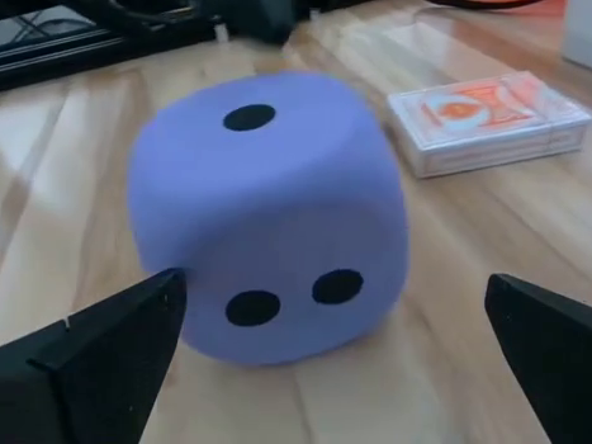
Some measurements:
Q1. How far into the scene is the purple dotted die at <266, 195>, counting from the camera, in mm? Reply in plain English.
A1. The distance between the lens and the purple dotted die at <266, 195> is 103 mm.

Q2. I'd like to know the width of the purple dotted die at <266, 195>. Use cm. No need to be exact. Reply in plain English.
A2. The real-world width of the purple dotted die at <266, 195> is close to 8 cm.

